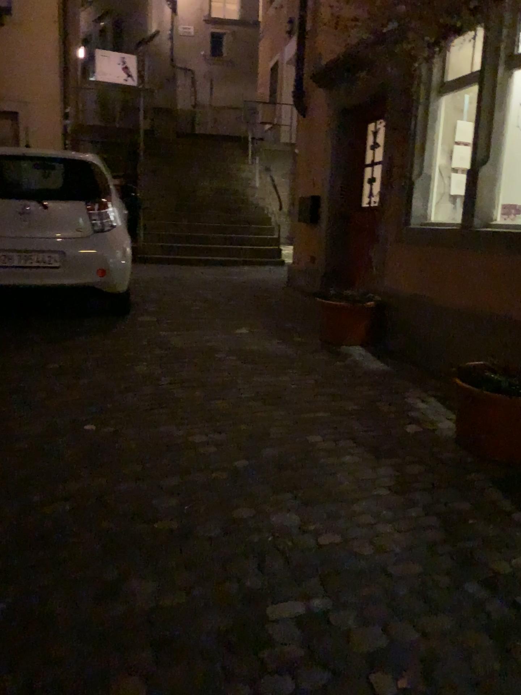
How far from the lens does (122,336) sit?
459 centimetres

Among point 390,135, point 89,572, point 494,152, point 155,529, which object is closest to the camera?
point 89,572

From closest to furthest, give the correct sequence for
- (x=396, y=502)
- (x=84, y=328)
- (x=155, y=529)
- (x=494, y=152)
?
1. (x=155, y=529)
2. (x=396, y=502)
3. (x=494, y=152)
4. (x=84, y=328)

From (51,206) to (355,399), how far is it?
2.96 metres

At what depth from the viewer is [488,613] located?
179 centimetres

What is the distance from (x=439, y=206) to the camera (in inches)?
173

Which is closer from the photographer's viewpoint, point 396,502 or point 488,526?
point 488,526

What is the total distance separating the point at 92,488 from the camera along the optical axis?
2.44 m

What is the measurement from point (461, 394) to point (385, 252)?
2148 millimetres

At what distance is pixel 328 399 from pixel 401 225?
178 centimetres

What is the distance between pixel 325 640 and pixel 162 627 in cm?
48

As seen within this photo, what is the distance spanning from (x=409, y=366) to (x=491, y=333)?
88 centimetres

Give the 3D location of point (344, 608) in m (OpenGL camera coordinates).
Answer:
(0.27, -0.84, -1.81)

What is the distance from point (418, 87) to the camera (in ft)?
14.2

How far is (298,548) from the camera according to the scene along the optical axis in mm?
2086

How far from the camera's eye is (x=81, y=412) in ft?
10.5

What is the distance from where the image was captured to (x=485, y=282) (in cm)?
345

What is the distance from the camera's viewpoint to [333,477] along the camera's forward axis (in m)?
2.59

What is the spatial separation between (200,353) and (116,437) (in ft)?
4.72

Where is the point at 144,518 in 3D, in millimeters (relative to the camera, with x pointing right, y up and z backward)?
(-451, -696, -2246)

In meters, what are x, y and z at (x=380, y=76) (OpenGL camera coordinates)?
(0.88, 1.93, -4.22)

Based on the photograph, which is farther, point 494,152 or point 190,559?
point 494,152

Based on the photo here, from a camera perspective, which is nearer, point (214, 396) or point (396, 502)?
point (396, 502)
